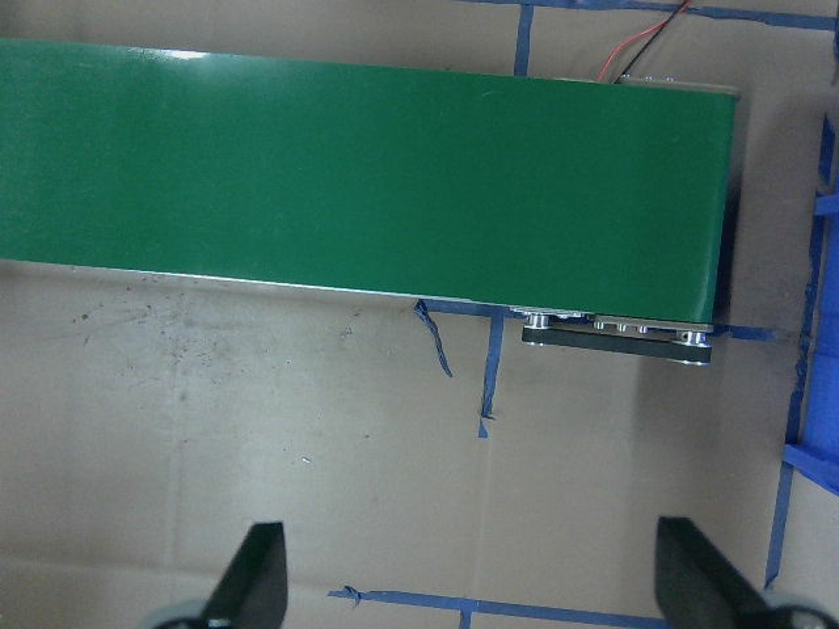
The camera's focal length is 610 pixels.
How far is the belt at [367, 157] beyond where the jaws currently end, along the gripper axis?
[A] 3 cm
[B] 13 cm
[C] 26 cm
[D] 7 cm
C
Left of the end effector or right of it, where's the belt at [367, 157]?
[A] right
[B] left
B
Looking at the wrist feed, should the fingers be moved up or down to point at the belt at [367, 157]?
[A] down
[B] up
B
